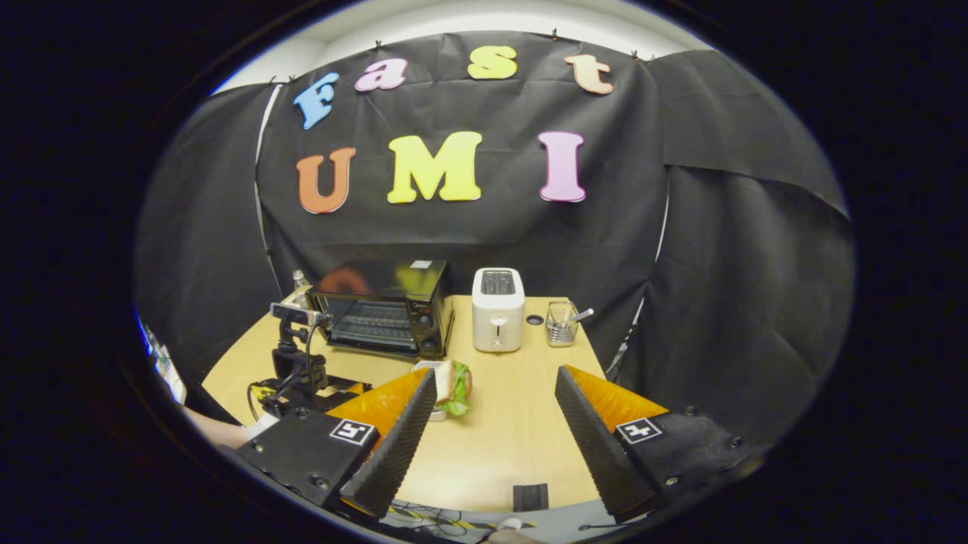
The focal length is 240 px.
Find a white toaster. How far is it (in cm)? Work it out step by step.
Position in the image: (499, 289)
Edge pixels: (473, 309), (523, 309)
Apparent size = 523 - 473 = 50 px
Actual size ≈ 10.7 cm
Depth = focal length * actual size / apparent size = 240 * 10.7 / 50 = 51.4 cm
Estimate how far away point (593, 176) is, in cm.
72.0
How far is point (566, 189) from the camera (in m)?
0.748
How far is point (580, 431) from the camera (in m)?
0.087
